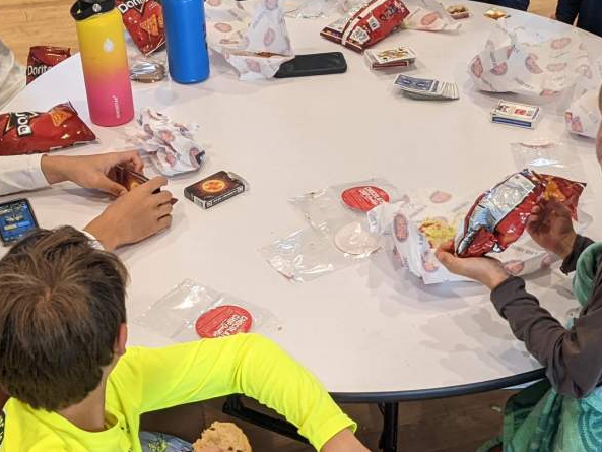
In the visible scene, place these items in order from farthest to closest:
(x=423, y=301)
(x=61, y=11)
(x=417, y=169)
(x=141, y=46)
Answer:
(x=61, y=11) > (x=141, y=46) > (x=417, y=169) > (x=423, y=301)

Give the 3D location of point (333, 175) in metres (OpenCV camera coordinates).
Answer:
(0.07, -0.11, 2.17)

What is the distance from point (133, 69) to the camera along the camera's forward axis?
8.49 ft

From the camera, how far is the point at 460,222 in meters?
1.97

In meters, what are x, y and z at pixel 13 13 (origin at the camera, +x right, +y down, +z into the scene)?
(-1.31, -0.97, 4.86)

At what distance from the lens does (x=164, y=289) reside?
1.89 meters

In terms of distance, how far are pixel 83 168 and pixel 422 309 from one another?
0.76m

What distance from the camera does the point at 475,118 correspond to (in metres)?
2.36

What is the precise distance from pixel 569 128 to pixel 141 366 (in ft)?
3.63

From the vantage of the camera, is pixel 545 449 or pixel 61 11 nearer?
pixel 545 449

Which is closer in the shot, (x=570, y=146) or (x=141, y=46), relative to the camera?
(x=570, y=146)

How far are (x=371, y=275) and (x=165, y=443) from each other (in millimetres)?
508

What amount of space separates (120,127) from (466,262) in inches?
37.2

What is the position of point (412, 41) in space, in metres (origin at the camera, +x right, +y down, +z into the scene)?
(0.29, -0.49, 2.72)

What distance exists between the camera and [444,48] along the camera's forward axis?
268 centimetres

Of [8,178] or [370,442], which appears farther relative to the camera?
[370,442]

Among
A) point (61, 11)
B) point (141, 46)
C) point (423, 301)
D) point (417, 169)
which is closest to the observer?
point (423, 301)

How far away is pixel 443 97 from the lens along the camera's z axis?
2432 mm

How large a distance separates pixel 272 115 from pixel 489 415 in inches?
40.0

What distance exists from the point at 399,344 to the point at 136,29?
1288mm

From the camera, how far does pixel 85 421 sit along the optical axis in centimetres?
155

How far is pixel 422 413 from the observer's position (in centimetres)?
279

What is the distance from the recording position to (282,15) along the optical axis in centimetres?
256
